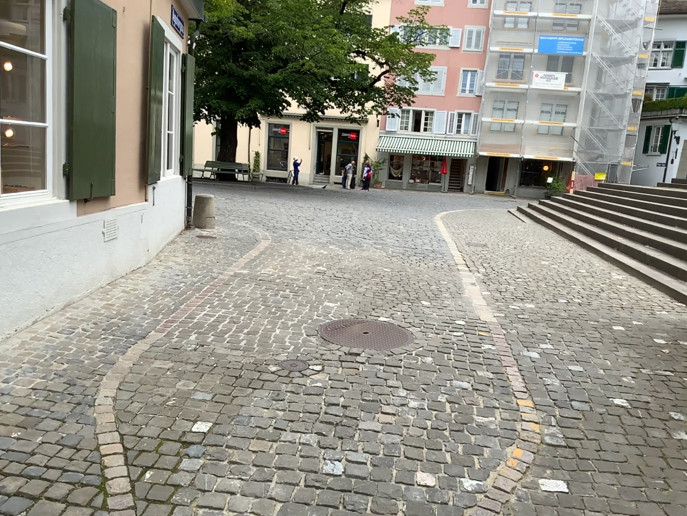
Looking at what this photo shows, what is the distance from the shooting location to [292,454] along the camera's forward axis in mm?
2568

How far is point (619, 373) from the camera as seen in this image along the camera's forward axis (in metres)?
3.88

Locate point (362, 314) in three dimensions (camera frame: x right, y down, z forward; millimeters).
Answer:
(203, 470, 4789)

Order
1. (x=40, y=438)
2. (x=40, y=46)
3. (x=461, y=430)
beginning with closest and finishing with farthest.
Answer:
(x=40, y=438), (x=461, y=430), (x=40, y=46)

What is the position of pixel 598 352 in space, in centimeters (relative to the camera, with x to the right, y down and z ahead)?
(196, 70, 429)

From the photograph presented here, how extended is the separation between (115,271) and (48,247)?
3.28ft

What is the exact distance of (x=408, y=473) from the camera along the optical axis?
8.14 ft

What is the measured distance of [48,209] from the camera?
384cm

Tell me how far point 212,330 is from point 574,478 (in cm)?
254

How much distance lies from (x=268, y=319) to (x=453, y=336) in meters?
1.44

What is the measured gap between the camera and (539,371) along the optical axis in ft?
12.6

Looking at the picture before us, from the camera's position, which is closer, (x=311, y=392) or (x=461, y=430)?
(x=461, y=430)

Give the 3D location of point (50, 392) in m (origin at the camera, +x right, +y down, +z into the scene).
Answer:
(-1.47, 0.69, 2.94)

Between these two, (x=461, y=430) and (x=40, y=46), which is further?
(x=40, y=46)

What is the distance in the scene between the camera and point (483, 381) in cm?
357

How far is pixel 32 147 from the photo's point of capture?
12.9ft

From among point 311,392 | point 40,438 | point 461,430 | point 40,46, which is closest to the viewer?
point 40,438

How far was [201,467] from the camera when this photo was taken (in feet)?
7.95

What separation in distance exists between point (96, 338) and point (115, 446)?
134cm

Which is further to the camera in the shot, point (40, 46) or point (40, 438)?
point (40, 46)

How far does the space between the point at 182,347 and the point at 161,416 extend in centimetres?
96

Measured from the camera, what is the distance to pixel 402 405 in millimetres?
3143

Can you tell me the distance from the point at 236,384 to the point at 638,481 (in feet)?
6.77
